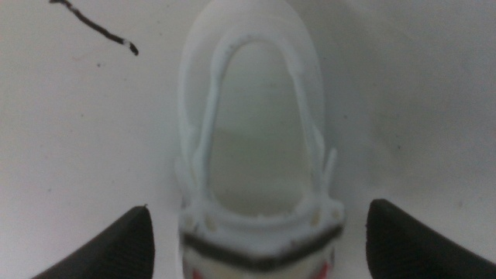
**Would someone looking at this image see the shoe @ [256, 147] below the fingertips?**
No.

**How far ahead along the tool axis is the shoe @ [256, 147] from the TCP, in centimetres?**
2.0 centimetres along the approach axis.

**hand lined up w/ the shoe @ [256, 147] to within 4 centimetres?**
Yes.

